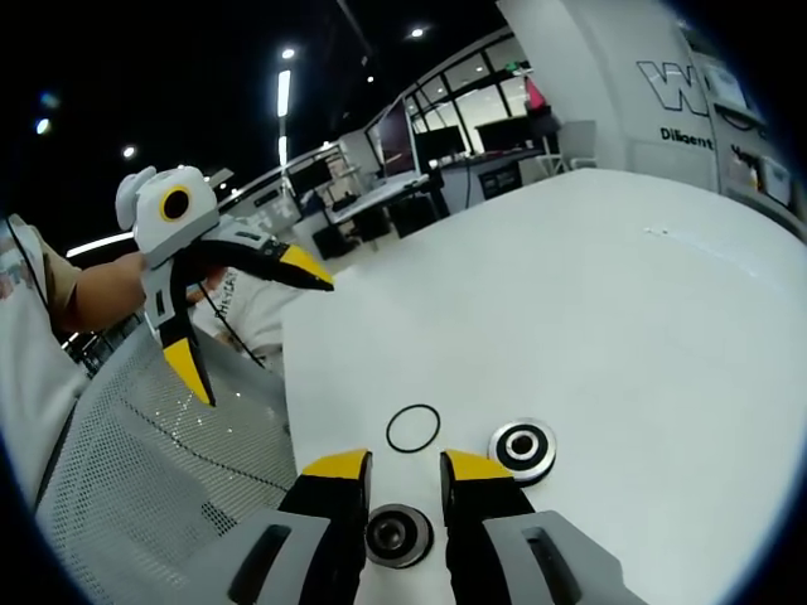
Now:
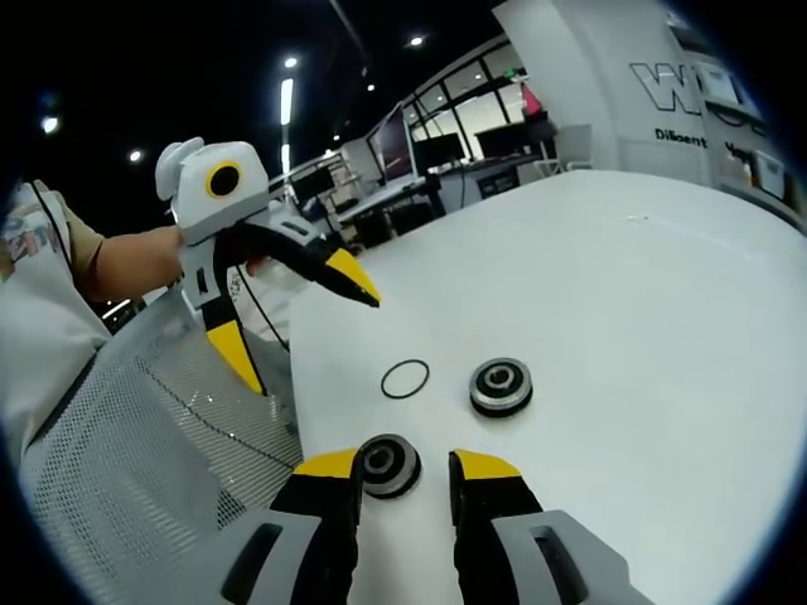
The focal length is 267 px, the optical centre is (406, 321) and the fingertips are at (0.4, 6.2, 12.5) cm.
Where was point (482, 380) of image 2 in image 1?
[503, 446]
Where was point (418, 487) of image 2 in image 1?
[429, 556]
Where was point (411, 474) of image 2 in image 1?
[424, 549]
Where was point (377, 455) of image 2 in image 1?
[386, 530]
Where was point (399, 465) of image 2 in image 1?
[411, 542]
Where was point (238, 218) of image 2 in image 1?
[194, 237]
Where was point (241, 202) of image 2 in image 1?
[193, 222]
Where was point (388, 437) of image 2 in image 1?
[397, 509]
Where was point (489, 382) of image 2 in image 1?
[512, 449]
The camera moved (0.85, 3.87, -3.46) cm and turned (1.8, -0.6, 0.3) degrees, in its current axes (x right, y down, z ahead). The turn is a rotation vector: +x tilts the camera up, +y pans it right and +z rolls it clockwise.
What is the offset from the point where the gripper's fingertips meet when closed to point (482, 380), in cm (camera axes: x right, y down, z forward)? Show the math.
Match in image 1: (503, 446)
Lens distortion: too large to triangulate
Estimated depth ~ 16.9 cm
Right of the camera ~ 5.0 cm
Down from the camera ~ 3.9 cm
Offset = (right, down, depth) - fingertips = (5.0, 3.9, 16.9) - (0.4, 6.2, 12.5) = (4.6, -2.3, 4.4) cm
If I closed now, would that point be between the fingertips? no
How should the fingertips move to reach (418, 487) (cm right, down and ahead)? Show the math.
Match in image 1: (429, 556)
Lens distortion: too large to triangulate
Estimated depth ~ 13.9 cm
Right of the camera ~ 0.7 cm
Down from the camera ~ 10.1 cm
Offset = (right, down, depth) - fingertips = (0.7, 10.1, 13.9) - (0.4, 6.2, 12.5) = (0.3, 3.9, 1.4) cm
If I closed now, would that point be between the fingertips? no
